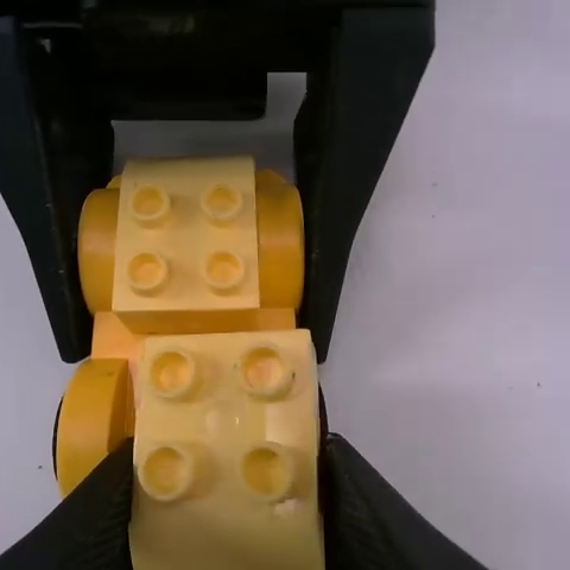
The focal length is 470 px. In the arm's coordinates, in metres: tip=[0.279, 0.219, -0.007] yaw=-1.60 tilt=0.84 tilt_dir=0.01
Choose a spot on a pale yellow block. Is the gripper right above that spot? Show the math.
Pale yellow block: pixel (187, 272)
Where the gripper would land: (232, 461)
Offset right in the picture: about -0.008 m
Offset up in the picture: about 0.035 m
Picture right, in the arm's axes = (cos(yaw), sin(yaw)) = (cos(-1.60), sin(-1.60)) = (-0.029, -1.000)
Picture up, in the arm's axes = (-sin(yaw), cos(yaw)) = (1.000, -0.029)
Move = offset right * picture right + offset up * picture up = -0.008 * (-0.029, -1.000) + 0.035 * (1.000, -0.029) = (0.035, 0.007) m
Goal = tip + move = (0.279, 0.219) + (0.035, 0.007) = (0.314, 0.226) m
Length of the move = sqrt(0.035^2 + 0.007^2) = 0.036 m
Lined up (within 0.02 m)? 0.036 >= 0.02, so no
